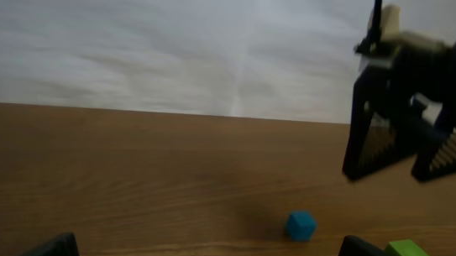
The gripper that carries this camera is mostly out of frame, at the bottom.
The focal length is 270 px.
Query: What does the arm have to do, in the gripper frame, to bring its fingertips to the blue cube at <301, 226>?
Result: right by 10.8cm; down by 16.2cm; forward by 20.0cm
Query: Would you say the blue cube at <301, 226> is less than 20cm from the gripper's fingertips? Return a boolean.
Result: false
